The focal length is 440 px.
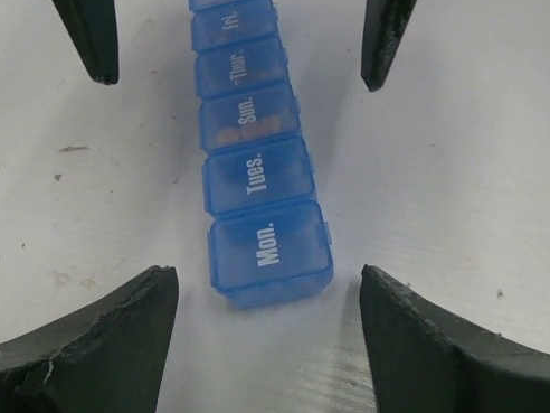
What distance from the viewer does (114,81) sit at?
142 mm

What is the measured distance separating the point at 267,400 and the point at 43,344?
8.2 cm

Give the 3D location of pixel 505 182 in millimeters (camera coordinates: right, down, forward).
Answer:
(86, -9, 164)

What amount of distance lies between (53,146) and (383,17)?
170 millimetres

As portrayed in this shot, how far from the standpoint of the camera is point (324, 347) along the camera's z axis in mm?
145

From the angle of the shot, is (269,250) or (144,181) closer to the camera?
(269,250)

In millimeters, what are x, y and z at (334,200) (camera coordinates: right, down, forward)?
(23, -2, 173)

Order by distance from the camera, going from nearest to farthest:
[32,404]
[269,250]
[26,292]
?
[32,404], [269,250], [26,292]

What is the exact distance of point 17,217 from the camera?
0.642 feet

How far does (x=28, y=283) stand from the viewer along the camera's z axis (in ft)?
0.582

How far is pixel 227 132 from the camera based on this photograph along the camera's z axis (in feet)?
0.560

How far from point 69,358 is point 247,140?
0.361 ft

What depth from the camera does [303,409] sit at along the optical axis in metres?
0.137

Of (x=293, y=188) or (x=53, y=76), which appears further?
(x=53, y=76)

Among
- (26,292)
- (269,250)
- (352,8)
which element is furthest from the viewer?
(352,8)

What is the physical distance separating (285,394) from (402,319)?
6.0 centimetres

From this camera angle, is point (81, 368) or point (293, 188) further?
point (293, 188)

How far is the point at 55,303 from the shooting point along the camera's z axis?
0.559ft

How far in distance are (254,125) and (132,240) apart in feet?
0.224

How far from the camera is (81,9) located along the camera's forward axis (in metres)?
0.117

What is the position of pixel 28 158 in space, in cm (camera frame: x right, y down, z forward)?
(-12.1, -2.4, 21.3)

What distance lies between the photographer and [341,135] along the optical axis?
18.7cm

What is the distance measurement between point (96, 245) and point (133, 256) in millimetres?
19
